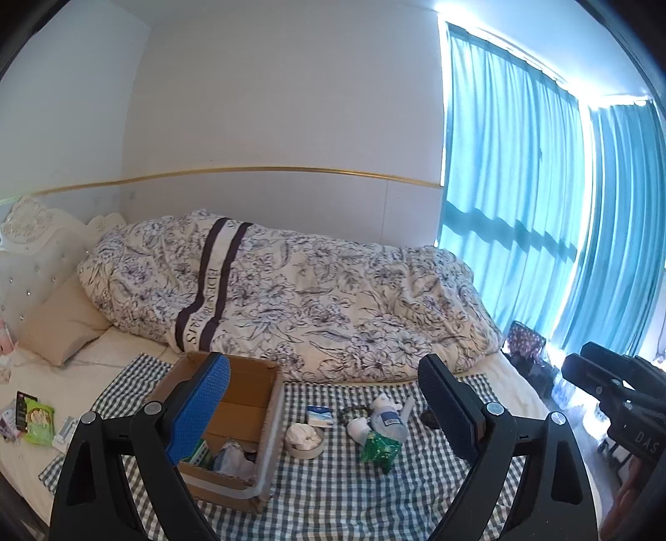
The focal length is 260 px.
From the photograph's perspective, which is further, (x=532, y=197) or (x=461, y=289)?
(x=532, y=197)

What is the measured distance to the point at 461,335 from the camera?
2.220 ft

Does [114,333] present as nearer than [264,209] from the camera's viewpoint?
Yes

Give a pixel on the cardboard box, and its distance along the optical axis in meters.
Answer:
[233, 420], 0.500 meters

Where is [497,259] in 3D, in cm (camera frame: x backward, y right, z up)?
(-145.6, 119.8, 18.2)

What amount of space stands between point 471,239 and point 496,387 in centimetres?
113.3

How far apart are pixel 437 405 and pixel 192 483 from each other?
1.278ft

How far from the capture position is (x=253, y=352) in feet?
2.15

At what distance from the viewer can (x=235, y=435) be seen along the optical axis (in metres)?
0.46

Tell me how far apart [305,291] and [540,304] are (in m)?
2.03

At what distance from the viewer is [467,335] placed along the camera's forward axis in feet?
2.20

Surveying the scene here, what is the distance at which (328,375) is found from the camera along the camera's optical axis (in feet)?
2.11

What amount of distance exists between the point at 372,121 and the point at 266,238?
34.43 inches

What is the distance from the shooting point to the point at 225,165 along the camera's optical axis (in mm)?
1262

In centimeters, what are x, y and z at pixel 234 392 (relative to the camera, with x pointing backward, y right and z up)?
(-53.6, -20.4, -24.9)

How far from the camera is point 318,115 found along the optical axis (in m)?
1.17

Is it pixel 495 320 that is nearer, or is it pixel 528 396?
pixel 528 396

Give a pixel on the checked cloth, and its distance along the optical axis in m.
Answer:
(354, 491), 0.356 m

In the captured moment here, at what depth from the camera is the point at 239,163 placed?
1.26 meters
